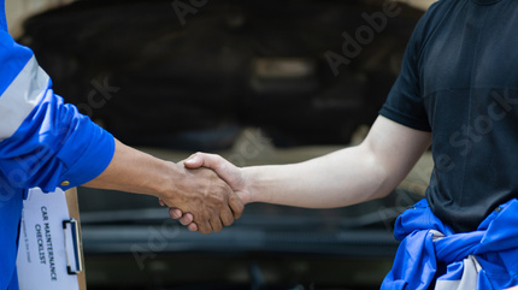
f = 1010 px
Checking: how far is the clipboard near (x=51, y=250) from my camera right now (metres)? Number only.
2.054
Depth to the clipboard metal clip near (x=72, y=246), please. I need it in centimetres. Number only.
205.7
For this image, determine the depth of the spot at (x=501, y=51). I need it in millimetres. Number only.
1812
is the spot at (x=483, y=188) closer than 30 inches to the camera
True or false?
false
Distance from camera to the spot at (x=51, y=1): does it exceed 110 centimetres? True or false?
true
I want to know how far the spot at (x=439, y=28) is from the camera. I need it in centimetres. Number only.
196.1
